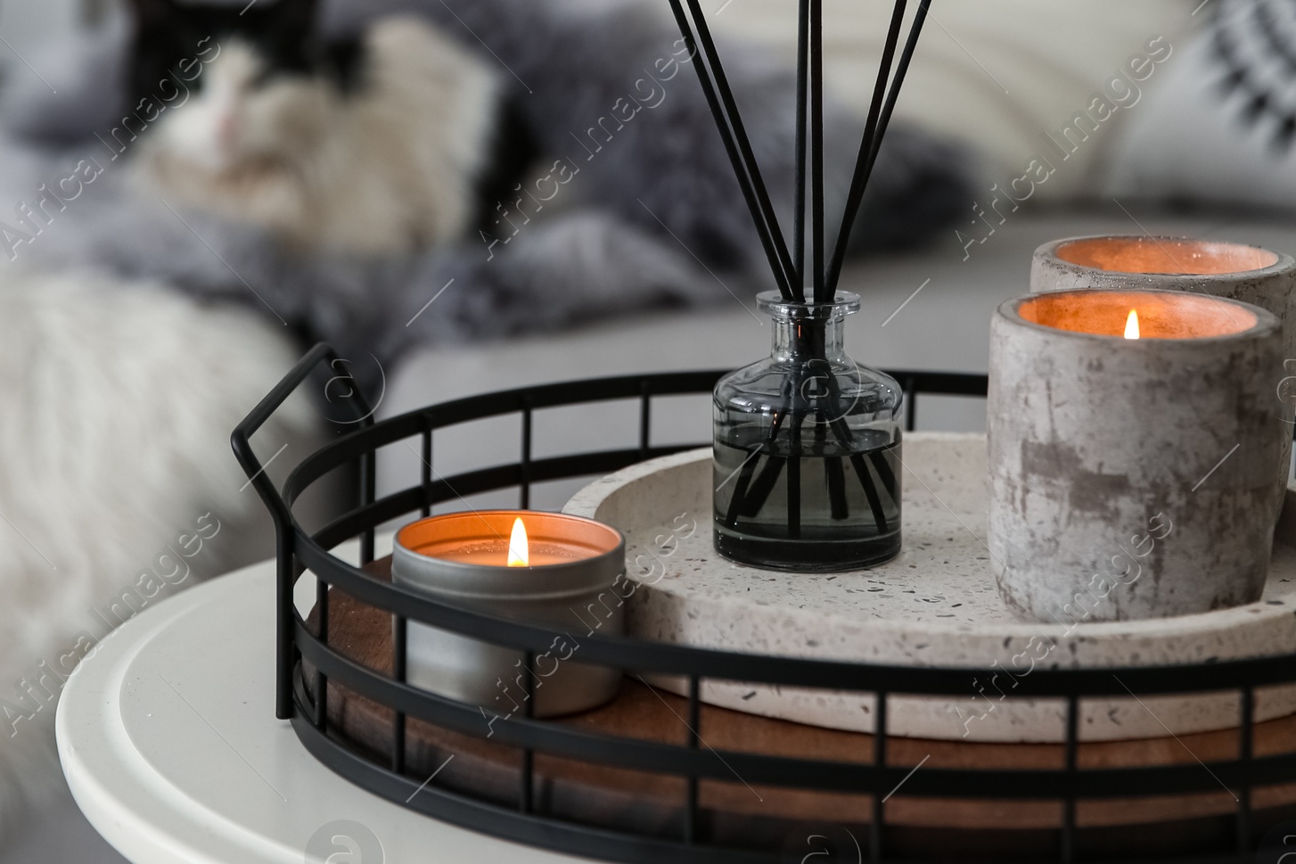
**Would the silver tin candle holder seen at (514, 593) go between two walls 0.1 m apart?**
Yes.

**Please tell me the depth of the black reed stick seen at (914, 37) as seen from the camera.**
In this image, the depth of the black reed stick seen at (914, 37) is roughly 1.084 m.

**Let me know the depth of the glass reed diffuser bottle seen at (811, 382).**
Seen from the camera, the glass reed diffuser bottle seen at (811, 382) lies at a depth of 1.076 m.

